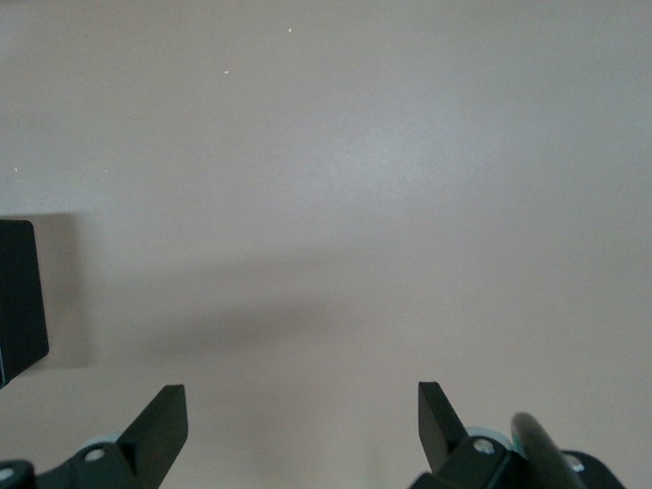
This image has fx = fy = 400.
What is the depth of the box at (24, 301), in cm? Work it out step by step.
Physical span: about 22.4 cm
Edges: (24, 220), (24, 371)
Apparent span = 371 - 220 = 151 px
Distance from the camera = focal length * physical span / apparent span = 400 * 22.4 / 151 = 59.3 cm
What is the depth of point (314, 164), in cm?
60.6
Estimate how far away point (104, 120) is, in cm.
59.9
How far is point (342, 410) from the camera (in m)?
0.65
